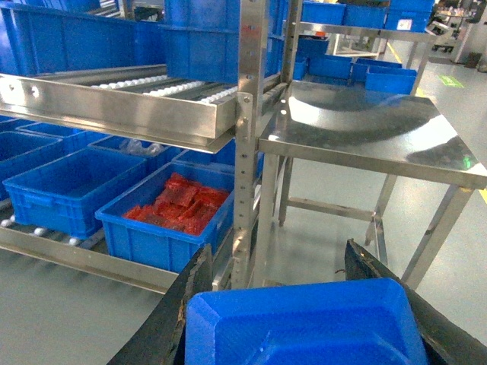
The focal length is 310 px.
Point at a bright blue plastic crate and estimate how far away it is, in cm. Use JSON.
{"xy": [358, 322], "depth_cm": 6.7}
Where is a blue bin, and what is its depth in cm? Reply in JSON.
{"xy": [58, 195], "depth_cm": 99.6}
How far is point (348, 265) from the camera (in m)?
0.092
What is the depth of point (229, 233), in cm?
113.5
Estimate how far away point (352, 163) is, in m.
0.762
